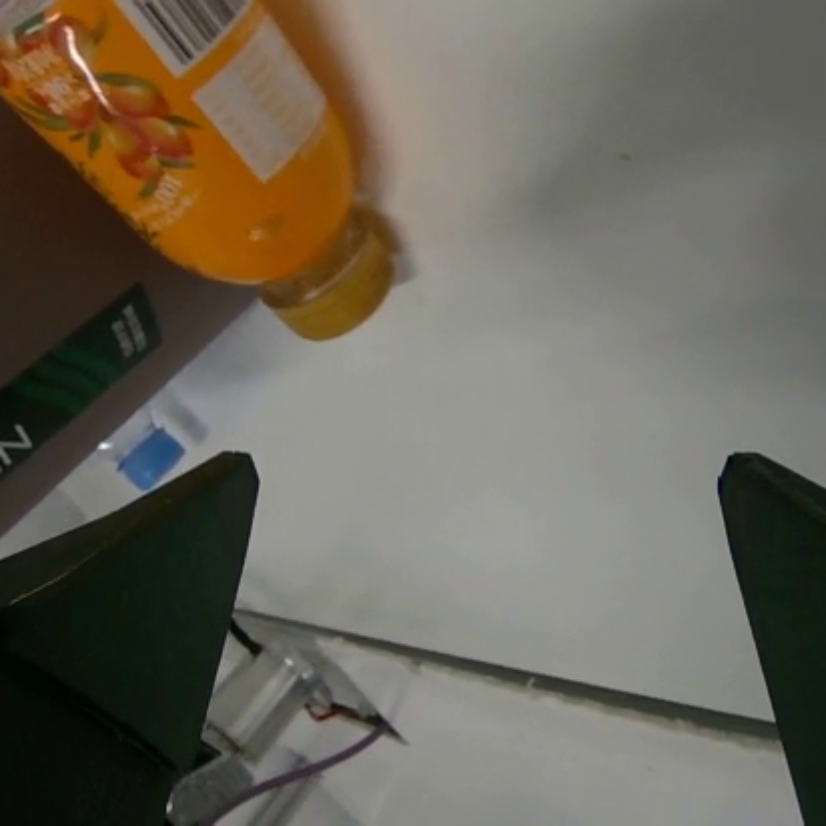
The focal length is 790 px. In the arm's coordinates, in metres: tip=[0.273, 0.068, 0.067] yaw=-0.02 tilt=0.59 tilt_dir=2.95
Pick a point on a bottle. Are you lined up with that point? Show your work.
Bottle: at (137, 49)
Going straight down, the gripper lands at: (667, 251)
Offset right in the image ≈ -0.102 m
Offset up in the image ≈ 0.050 m
Image right, in the arm's axes = (cos(yaw), sin(yaw)) = (cos(-0.02), sin(-0.02)) = (1.000, -0.020)
Image up, in the arm's axes = (-sin(yaw), cos(yaw)) = (0.020, 1.000)
Move = offset right * image right + offset up * image up = -0.102 * (1.000, -0.020) + 0.050 * (0.020, 1.000) = (-0.101, 0.052) m
New position = tip + move = (0.273, 0.068) + (-0.101, 0.052) = (0.172, 0.120) m
Distance to move = sqrt((-0.101)^2 + 0.052^2) = 0.114 m
Lined up (within 0.02 m)? 0.114 >= 0.02, so no
